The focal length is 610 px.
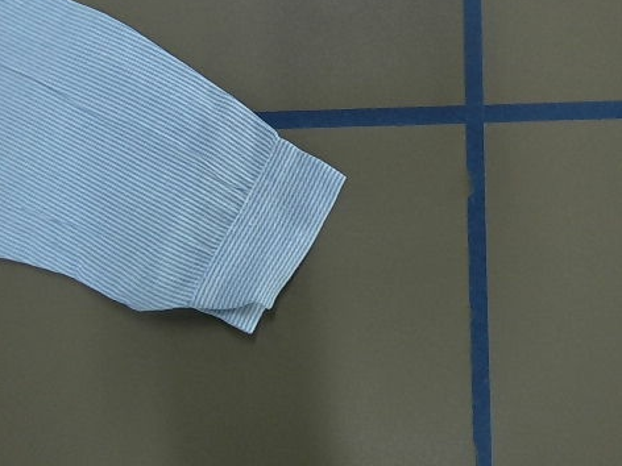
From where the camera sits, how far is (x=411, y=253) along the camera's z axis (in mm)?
335

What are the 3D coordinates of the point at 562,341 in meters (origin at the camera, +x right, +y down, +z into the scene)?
(0.137, 0.059, 0.327)

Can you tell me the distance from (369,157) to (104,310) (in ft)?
0.566

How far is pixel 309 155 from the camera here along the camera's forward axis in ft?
1.110

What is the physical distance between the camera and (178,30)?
347mm

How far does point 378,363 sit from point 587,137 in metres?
0.168

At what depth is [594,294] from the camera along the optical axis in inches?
12.84

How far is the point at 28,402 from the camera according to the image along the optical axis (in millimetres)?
351

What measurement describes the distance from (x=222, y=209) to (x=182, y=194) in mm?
24

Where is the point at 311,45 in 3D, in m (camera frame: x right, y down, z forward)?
(0.000, -0.105, 0.341)

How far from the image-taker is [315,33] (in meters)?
0.340

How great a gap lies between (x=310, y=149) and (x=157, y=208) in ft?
0.300

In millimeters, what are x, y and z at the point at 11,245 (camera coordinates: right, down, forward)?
(-170, 7, 351)

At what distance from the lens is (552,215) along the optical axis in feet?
1.077

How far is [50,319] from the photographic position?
35.1cm

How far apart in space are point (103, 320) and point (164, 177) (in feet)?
0.289

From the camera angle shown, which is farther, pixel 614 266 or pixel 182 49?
pixel 182 49

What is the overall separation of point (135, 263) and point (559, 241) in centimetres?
23.4

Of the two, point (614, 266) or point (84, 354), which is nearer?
point (614, 266)

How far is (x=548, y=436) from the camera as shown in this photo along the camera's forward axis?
32.7 centimetres
